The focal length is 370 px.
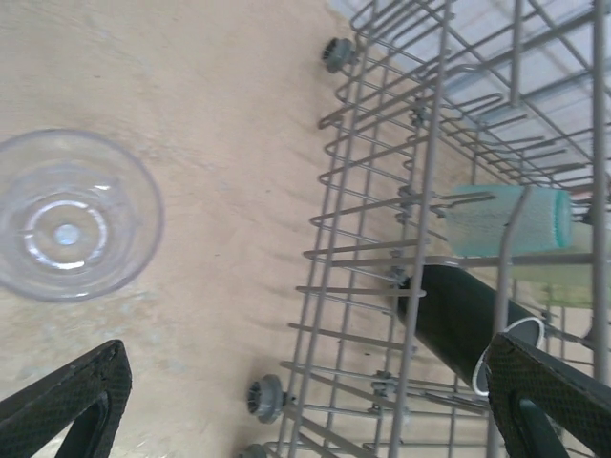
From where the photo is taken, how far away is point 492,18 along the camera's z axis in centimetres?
42.9

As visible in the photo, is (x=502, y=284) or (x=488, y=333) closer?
(x=502, y=284)

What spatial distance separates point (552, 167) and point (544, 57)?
0.706 ft

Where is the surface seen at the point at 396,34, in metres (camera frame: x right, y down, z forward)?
(0.121, -0.245, 0.471)

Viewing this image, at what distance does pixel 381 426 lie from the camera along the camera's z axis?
36.1 centimetres

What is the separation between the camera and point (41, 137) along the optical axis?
0.249 metres

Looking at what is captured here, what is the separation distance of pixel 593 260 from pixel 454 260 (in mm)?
59

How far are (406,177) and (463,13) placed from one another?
20.3 centimetres

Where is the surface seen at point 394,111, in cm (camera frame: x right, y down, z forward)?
(11.3, -14.0, 44.9)

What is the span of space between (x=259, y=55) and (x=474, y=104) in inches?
14.05

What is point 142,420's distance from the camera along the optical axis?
0.258m

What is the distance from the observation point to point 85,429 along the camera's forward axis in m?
0.082

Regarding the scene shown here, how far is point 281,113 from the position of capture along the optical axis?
0.359 m

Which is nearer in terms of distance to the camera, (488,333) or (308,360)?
(308,360)

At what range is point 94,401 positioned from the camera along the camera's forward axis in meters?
0.080

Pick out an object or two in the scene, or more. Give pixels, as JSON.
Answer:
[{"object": "clear tumbler", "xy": [72, 215]}]

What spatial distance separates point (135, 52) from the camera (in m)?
0.290

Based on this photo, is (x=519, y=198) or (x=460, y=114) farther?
(x=460, y=114)
